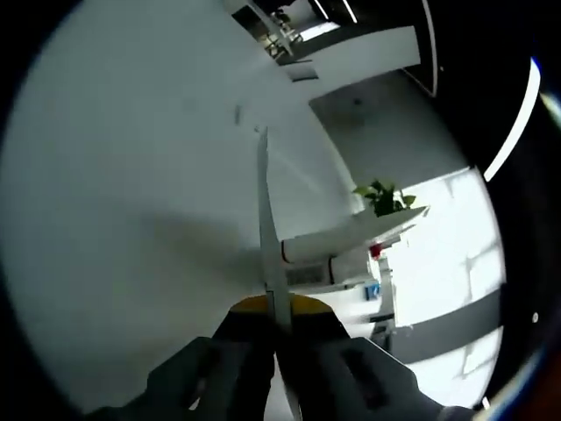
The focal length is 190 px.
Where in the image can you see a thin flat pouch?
[263,219]

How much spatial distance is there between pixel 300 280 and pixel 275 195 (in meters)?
0.149

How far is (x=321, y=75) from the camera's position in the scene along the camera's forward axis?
2037 mm

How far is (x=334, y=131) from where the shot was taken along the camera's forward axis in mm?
2772

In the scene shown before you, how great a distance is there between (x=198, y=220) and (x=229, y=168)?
8.2 centimetres

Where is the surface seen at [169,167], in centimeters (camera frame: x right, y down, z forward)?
(-10.0, -3.7, 13.9)

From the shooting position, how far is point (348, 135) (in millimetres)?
2636

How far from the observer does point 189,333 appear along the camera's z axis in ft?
0.351

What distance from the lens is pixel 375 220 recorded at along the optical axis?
5.64 inches

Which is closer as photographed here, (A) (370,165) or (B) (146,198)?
(B) (146,198)

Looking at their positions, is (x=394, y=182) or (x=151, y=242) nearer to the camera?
(x=151, y=242)

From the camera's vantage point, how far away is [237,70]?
29.8cm

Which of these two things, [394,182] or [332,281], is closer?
[332,281]

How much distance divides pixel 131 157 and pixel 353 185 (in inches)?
60.51

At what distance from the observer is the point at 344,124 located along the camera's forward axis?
2704mm

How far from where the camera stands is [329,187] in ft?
2.057

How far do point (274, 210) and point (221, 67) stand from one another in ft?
0.919

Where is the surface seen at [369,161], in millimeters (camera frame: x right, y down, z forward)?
(1214, -685, 2392)
